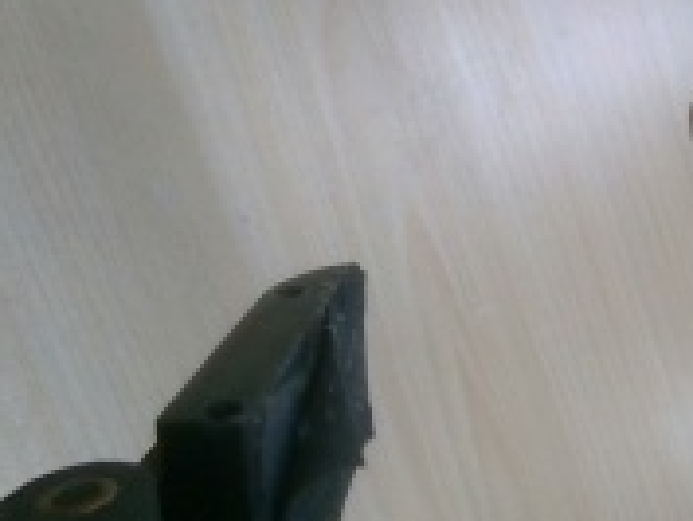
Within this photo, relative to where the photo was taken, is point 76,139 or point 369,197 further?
point 369,197

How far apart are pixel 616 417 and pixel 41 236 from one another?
22.9 centimetres

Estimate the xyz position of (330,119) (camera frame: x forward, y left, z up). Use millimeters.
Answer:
(247, 3, 40)

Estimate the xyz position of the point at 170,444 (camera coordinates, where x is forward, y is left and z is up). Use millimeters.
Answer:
(73, 14, -15)

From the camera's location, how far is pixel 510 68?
12.62 inches

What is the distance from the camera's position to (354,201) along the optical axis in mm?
248

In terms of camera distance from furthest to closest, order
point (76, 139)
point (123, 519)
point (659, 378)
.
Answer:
1. point (659, 378)
2. point (76, 139)
3. point (123, 519)

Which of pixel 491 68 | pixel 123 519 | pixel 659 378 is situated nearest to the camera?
pixel 123 519

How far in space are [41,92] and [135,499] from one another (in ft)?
0.463

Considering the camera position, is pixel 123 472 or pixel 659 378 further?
pixel 659 378

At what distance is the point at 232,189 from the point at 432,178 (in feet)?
0.257

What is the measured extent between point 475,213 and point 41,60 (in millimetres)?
143

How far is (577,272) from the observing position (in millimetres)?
327

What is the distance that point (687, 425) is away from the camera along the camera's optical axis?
0.371 metres

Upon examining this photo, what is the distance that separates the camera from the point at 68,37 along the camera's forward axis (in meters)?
0.198

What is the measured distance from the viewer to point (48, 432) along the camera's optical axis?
0.180 m

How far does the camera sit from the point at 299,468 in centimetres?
8.2

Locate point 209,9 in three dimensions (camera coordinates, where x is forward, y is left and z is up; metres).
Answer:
(0.225, 0.033, 0.063)

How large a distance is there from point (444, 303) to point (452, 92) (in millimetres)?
75

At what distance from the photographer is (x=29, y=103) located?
19.0 cm

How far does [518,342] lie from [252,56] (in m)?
0.130

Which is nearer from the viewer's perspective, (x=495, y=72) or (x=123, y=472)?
(x=123, y=472)

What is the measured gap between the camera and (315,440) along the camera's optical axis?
8.4 cm
